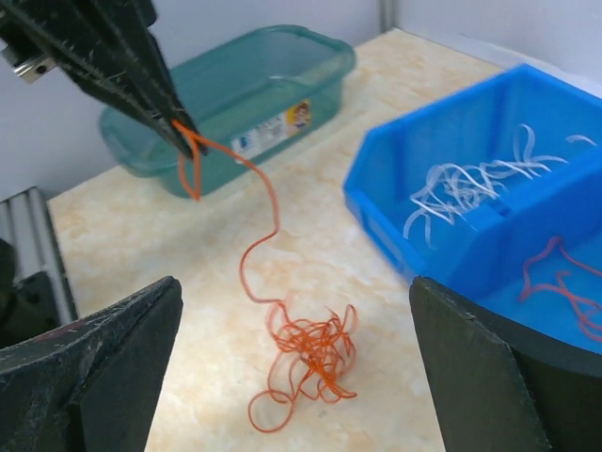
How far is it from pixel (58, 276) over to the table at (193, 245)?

17.5 centimetres.

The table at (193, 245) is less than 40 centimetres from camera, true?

No.

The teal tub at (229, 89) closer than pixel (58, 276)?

No.

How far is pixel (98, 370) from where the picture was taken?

8.9 centimetres.

